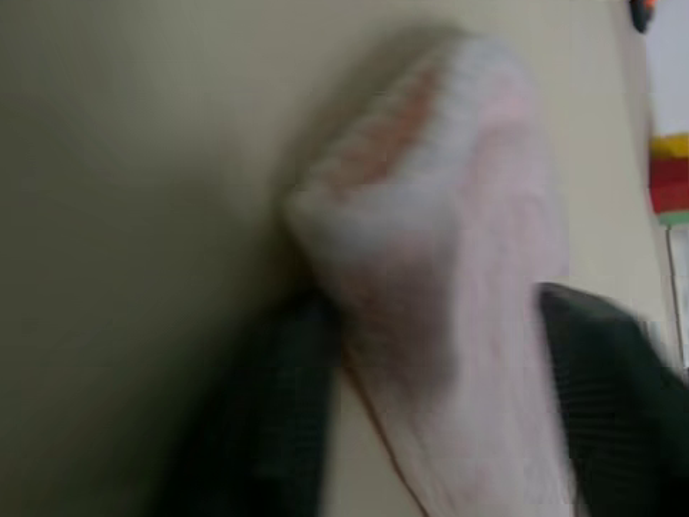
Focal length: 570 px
1. What is the distance between the camera and the point at (x=176, y=190)? Use centimetres. Just the number.
7.5
2. In this picture, how far from the camera is the point at (x=123, y=36)? Use centimetres. Just the number.
7.1
3. From the point at (x=231, y=252), how far is the point at (x=237, y=157)? Use centimetres. Just the number.
1.4
4. What is the Euclidean distance between the point at (x=176, y=190) and the point at (x=351, y=120)? Use centimetres. Just the number.
3.4
5. Tell me the distance from the camera to the point at (x=208, y=93). Use centimetres. Just the number.
7.9
6. How far away does the point at (x=237, y=157) sit from the point where this was shot? Use centimetres. Just the number.
8.3
